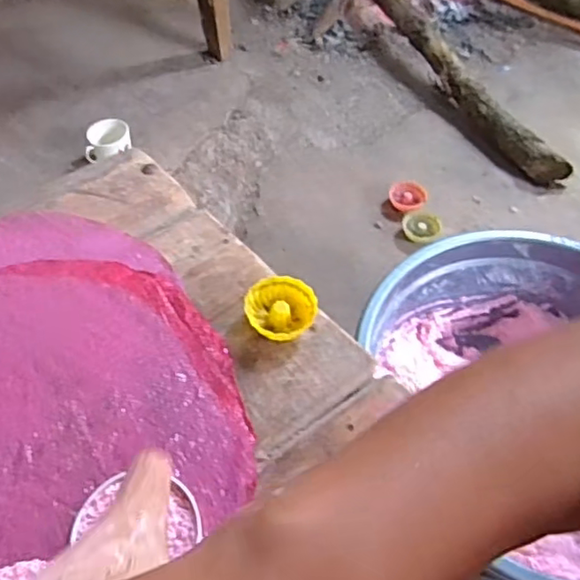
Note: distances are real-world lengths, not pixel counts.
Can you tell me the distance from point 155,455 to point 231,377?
154 millimetres

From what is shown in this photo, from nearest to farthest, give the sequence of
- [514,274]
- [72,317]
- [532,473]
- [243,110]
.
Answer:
1. [532,473]
2. [72,317]
3. [514,274]
4. [243,110]

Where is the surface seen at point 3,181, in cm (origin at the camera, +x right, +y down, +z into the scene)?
(-54.2, -20.4, 108.6)

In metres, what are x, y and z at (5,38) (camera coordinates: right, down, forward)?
(-0.685, -0.605, 1.354)

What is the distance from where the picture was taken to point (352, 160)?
113.6cm

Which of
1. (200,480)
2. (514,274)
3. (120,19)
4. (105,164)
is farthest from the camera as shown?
(120,19)

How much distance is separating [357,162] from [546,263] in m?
0.436

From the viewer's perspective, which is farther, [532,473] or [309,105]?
[309,105]

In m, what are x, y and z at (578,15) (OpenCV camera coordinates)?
(0.666, -0.636, 1.370)

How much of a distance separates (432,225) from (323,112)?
1.293 ft

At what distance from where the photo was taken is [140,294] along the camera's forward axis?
549 millimetres

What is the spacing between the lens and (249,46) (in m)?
1.379

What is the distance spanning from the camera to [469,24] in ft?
4.679

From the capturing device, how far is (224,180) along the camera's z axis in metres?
1.116

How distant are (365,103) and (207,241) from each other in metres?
0.795

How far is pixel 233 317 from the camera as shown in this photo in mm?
544

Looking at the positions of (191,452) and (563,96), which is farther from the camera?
(563,96)

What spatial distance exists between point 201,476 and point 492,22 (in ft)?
4.481

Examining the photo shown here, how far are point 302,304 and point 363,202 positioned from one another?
0.537 metres

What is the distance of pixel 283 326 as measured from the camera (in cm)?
54.0

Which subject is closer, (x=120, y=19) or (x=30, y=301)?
(x=30, y=301)

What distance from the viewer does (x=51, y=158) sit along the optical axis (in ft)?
3.681

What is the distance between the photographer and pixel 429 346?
839 mm
